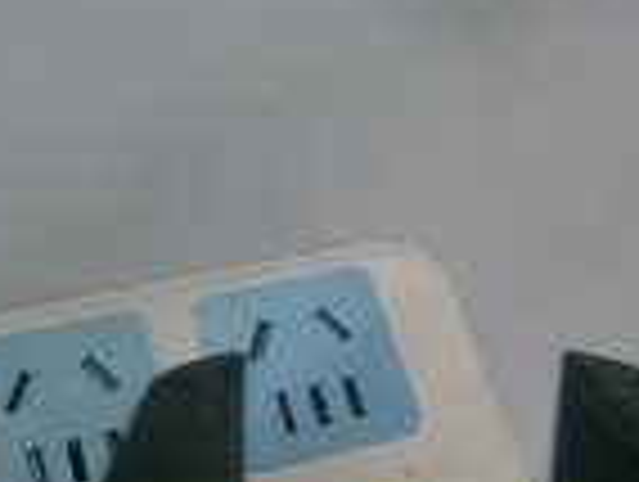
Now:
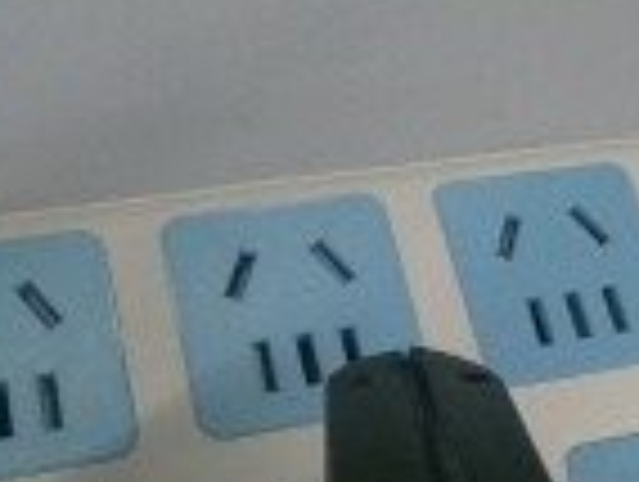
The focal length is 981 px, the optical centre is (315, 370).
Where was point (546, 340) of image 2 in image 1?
[292, 428]
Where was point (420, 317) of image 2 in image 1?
hidden
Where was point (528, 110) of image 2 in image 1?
[318, 212]
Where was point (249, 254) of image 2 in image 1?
[27, 372]
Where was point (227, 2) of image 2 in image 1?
[45, 135]
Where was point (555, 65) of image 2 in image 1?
[344, 170]
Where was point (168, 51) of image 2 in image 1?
out of view
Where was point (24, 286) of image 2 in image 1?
out of view
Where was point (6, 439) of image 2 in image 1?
out of view
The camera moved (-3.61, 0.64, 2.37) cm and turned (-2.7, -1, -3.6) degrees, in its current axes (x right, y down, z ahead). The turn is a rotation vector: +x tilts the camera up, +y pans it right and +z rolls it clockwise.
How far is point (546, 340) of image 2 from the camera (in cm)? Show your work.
Match in image 1: (292, 428)
Lens distortion: small
Corrected for the turn = (292, 428) rotated by (2.7, 1, 3.6) degrees = (307, 381)
Parallax in x = 307 - 546 = -239 px
Pixels from centre = 307 - 315 = -8 px
Depth = (focal length × move right - pixels from centre × move ahead) / parallax = (981 × (-3.61) - (-8) × 2.37) / (-239) = (-3541.41 - (-18.96)) / (-239) = -3522.45 / (-239) = 14.7 cm
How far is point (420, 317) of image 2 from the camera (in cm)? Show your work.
Match in image 1: hidden, so can't triangulate
Depth ≈ 14.3 cm
